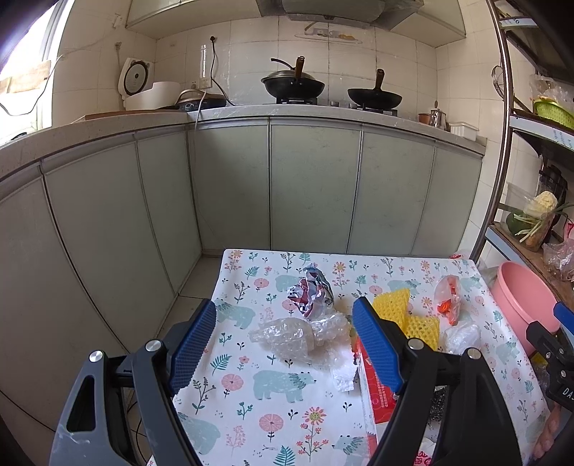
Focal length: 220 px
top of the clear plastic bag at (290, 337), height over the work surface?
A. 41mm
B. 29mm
A.
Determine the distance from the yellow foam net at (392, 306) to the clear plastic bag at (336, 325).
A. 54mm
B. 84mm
B.
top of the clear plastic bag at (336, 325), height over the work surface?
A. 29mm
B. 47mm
B.
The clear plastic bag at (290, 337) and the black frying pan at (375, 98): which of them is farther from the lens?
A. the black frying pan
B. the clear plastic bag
A.
